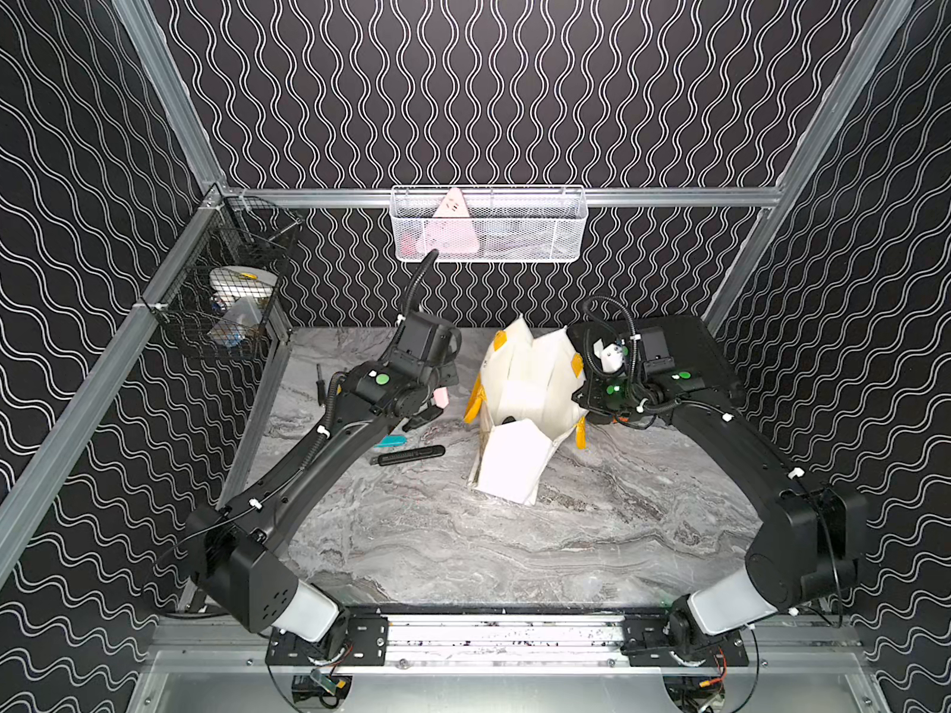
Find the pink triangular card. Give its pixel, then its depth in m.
(446, 231), 0.881 m
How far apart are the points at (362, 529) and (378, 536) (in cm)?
3.7
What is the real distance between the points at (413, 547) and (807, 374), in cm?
84.8
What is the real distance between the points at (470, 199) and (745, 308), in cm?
74.2
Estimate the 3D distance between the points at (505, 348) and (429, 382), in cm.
35.2
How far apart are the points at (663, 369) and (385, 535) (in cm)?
60.2
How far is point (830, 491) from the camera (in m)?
0.453
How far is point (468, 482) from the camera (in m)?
0.943
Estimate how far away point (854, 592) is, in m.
0.773
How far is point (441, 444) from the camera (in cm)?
100.4
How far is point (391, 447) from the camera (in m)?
0.998
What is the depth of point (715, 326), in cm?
122.6
